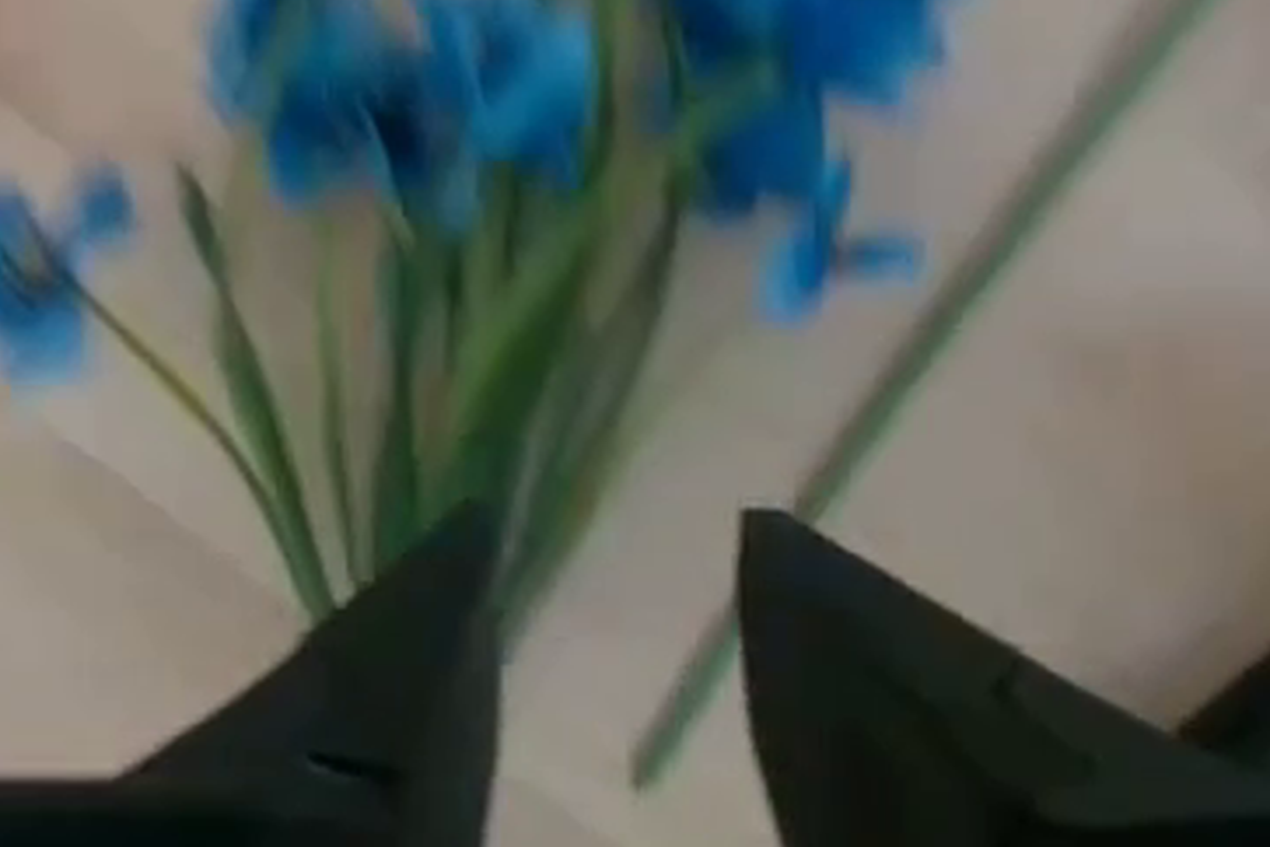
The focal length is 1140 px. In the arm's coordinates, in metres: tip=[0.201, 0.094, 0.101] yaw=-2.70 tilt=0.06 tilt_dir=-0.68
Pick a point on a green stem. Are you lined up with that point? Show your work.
Green stem: pixel (1100, 113)
Spot straight below the gripper: (594, 281)
Offset right in the image: about 0.095 m
Offset up in the image: about 0.030 m
Image right, in the arm's axes = (cos(yaw), sin(yaw)) = (cos(-2.70), sin(-2.70)) = (-0.904, -0.427)
Image up, in the arm's axes = (-sin(yaw), cos(yaw)) = (0.427, -0.904)
Move = offset right * image right + offset up * image up = 0.095 * (-0.904, -0.427) + 0.030 * (0.427, -0.904) = (-0.073, -0.068) m
Target = tip + move = (0.201, 0.094) + (-0.073, -0.068) = (0.128, 0.026) m
Distance to move = sqrt((-0.073)^2 + (-0.068)^2) = 0.100 m
Lined up (within 0.02 m)? 0.100 >= 0.02, so no
